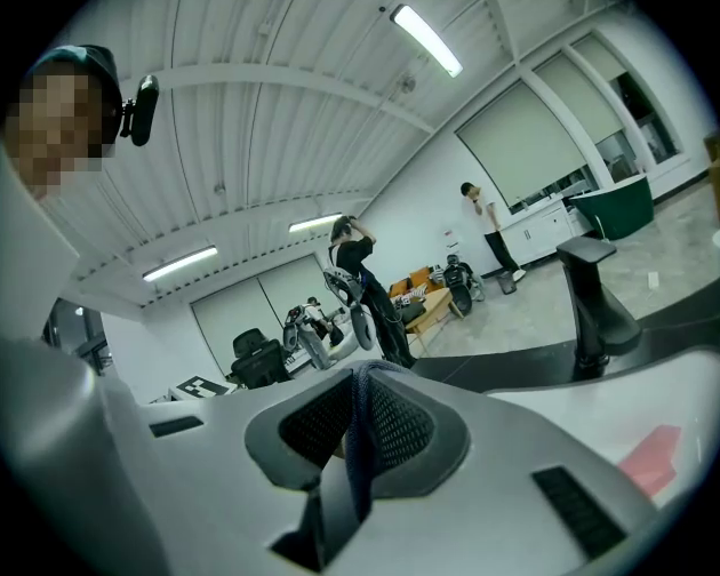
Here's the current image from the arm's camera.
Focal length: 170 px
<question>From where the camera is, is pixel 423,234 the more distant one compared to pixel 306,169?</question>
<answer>Yes.</answer>
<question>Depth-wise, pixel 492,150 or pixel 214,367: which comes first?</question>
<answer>Pixel 492,150.</answer>
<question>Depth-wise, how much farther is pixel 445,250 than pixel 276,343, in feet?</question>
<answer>5.3 feet.</answer>
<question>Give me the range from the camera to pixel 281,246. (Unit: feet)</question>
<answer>13.6 feet.</answer>
